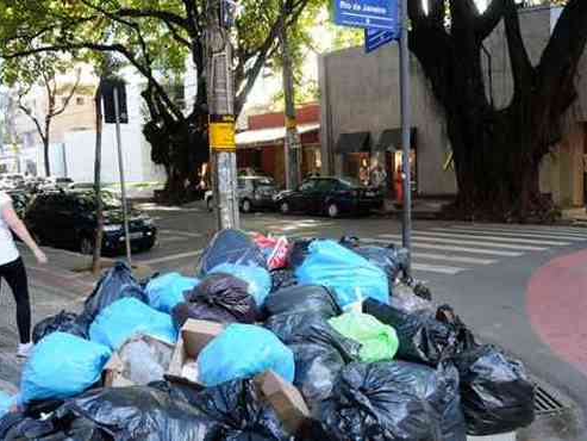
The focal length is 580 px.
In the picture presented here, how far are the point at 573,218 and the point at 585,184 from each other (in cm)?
526

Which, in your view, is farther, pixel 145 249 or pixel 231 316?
pixel 145 249

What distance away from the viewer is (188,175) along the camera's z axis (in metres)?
29.4

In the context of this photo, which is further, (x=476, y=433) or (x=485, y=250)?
(x=485, y=250)

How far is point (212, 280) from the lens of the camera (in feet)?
12.9

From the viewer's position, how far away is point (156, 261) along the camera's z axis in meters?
11.5

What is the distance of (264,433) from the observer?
8.64ft

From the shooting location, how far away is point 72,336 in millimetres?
3415

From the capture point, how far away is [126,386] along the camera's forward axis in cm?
284

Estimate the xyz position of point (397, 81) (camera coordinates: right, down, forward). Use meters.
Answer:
(4.38, -5.87, 24.44)

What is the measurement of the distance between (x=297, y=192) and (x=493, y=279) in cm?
1239

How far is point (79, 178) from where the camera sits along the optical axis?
55.2 m

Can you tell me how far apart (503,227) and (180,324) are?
42.5 feet

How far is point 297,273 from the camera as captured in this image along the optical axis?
472cm

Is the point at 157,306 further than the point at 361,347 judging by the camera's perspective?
Yes

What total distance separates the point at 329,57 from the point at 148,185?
2397 cm

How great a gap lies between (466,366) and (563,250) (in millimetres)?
8549

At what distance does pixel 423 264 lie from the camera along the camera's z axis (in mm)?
9987

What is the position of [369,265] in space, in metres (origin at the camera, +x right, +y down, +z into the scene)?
(0.62, 0.36, 4.71)

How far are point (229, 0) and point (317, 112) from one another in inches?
955

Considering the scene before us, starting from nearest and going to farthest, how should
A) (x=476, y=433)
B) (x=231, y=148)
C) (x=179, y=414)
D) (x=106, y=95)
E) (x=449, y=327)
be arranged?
(x=179, y=414), (x=476, y=433), (x=449, y=327), (x=231, y=148), (x=106, y=95)

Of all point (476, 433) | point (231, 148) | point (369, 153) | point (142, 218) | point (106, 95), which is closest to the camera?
point (476, 433)

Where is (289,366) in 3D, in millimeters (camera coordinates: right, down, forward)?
(-20, 781, 3086)
